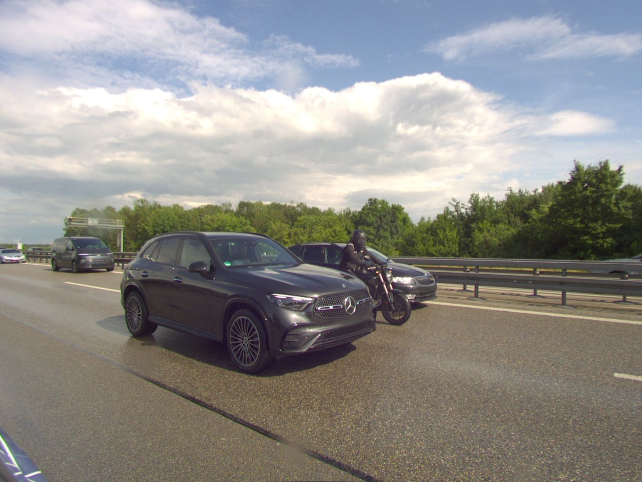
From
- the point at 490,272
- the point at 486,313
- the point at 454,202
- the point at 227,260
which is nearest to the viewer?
the point at 227,260

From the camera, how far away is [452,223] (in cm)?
6372

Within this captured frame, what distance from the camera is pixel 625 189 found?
1123 inches

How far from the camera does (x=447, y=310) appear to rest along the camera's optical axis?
28.8 ft

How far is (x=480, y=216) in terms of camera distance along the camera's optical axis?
5719cm

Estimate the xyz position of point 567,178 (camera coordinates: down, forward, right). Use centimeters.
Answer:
(-488, 3232, 1984)

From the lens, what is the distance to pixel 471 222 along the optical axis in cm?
5805

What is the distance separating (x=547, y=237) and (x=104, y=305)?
3193 cm

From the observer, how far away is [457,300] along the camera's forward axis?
33.5 feet

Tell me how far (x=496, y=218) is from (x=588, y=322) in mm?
49248

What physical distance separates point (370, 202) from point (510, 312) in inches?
2576

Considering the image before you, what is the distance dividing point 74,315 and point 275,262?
5057 mm

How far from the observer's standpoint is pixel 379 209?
238ft

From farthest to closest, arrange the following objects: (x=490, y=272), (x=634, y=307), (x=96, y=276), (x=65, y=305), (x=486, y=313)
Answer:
(x=96, y=276) → (x=490, y=272) → (x=65, y=305) → (x=634, y=307) → (x=486, y=313)

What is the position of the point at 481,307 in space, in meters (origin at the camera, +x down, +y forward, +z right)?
(1.44, 9.05, 3.61)

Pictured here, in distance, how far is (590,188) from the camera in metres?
29.0

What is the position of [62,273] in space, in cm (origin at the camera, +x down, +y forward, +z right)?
(177, 2245, -1455)

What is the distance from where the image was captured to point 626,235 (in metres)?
28.8

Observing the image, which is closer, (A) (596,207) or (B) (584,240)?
(B) (584,240)

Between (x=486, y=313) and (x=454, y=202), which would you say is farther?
(x=454, y=202)

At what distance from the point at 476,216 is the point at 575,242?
78.4 ft

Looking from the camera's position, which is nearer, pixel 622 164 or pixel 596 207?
pixel 622 164

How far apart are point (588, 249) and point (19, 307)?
34.4 metres
